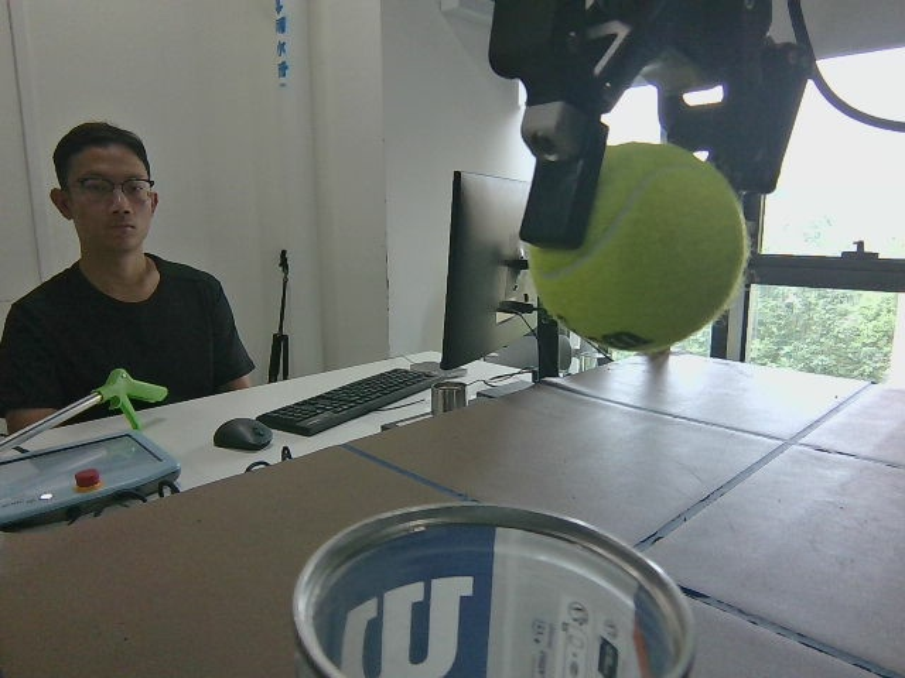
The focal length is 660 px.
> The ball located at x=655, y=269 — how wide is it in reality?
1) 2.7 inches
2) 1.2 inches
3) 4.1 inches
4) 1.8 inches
1) 2.7 inches
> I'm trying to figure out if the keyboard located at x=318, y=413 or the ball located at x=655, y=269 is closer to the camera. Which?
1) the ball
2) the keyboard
1) the ball
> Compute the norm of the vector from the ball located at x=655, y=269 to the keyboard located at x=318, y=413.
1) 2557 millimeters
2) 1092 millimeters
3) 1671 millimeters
2) 1092 millimeters
